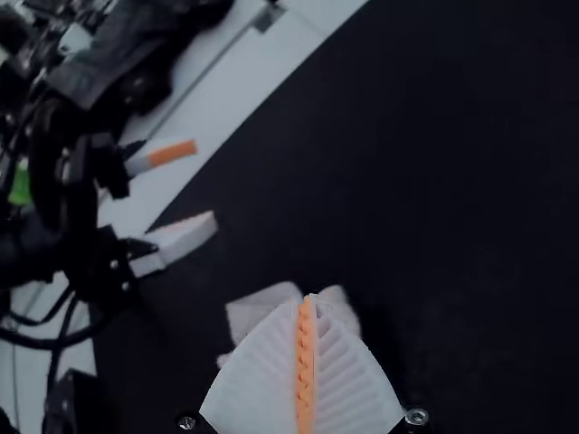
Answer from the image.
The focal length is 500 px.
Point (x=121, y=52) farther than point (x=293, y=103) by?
~8.1 in
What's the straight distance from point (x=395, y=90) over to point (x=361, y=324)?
~7.8 in
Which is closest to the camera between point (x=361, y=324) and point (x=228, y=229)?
point (x=361, y=324)
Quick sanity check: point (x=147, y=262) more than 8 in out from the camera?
yes
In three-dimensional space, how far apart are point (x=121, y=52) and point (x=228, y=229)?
~16.1 in
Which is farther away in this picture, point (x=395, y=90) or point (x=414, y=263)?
point (x=395, y=90)
